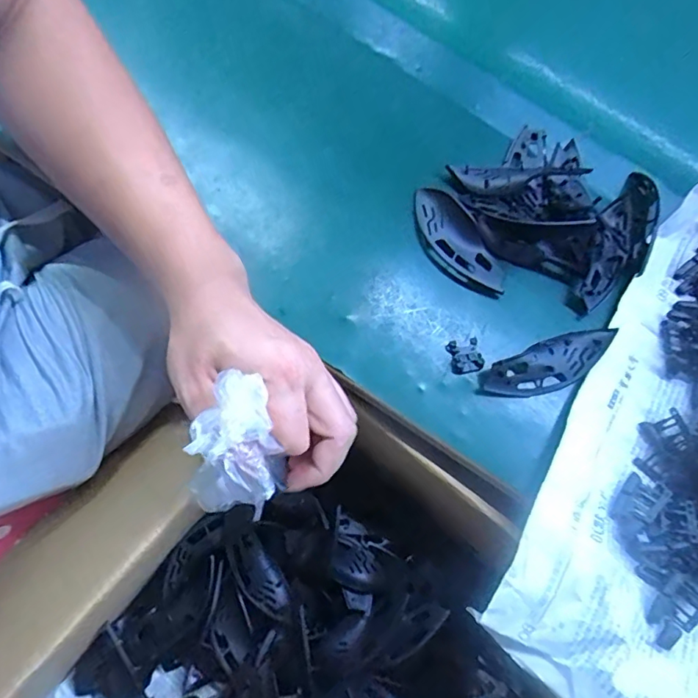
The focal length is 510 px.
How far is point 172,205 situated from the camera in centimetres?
32.8

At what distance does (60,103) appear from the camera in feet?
1.060

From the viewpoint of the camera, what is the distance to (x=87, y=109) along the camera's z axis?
323mm

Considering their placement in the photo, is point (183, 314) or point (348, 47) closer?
point (183, 314)

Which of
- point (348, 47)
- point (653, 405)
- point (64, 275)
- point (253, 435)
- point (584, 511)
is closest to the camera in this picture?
point (253, 435)

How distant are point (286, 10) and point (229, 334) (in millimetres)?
352

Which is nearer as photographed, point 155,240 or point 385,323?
point 155,240

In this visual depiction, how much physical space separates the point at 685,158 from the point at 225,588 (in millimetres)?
609

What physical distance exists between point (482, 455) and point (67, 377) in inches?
12.22

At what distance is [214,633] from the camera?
43.0 cm

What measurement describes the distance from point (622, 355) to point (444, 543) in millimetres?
215

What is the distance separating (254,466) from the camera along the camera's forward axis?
0.281 meters

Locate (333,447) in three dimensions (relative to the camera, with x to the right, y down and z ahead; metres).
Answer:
(-0.009, 0.057, 0.300)

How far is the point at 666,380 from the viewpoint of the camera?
0.387 m

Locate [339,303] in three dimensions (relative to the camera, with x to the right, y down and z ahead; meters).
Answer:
(-0.007, -0.034, 0.384)

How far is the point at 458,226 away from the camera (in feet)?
1.289

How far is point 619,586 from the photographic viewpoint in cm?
32.8

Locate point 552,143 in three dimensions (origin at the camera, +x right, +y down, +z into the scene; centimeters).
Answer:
(17.8, -18.0, 45.1)

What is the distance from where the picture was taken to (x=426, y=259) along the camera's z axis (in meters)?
0.400

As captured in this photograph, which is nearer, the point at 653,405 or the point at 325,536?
the point at 653,405

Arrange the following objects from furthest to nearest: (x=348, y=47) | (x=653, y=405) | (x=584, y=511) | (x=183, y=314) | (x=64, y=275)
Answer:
(x=348, y=47)
(x=64, y=275)
(x=653, y=405)
(x=584, y=511)
(x=183, y=314)

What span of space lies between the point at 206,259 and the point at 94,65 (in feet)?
0.466

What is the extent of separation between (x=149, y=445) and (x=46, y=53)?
286 millimetres
